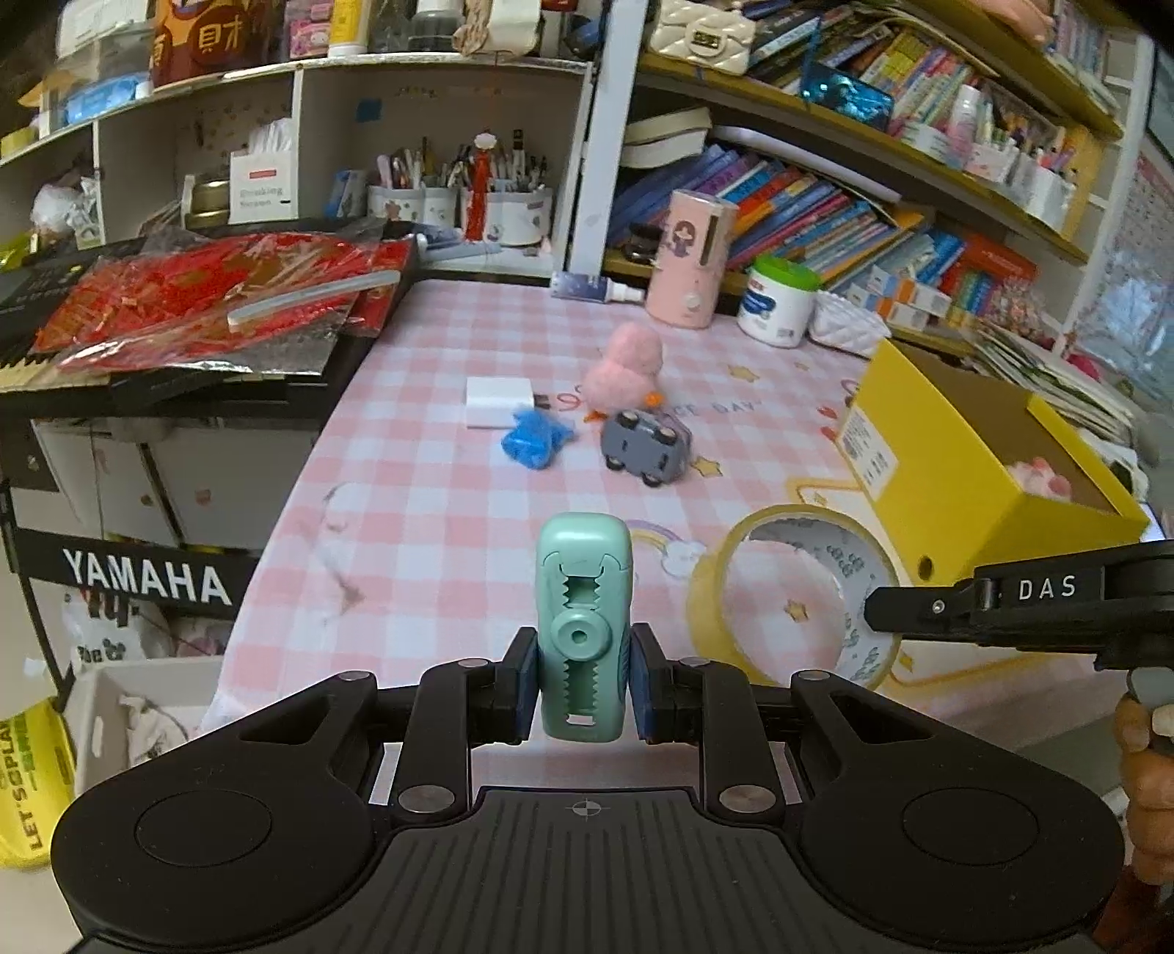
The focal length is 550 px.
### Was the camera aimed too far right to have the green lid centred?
no

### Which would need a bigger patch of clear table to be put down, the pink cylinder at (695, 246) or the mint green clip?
the pink cylinder

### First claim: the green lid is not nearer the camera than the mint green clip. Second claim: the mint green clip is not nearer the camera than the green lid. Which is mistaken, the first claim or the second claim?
the second claim

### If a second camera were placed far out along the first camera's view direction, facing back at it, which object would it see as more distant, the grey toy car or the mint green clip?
the mint green clip

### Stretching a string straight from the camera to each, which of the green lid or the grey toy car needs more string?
the green lid

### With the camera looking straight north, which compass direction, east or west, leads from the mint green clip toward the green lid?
east

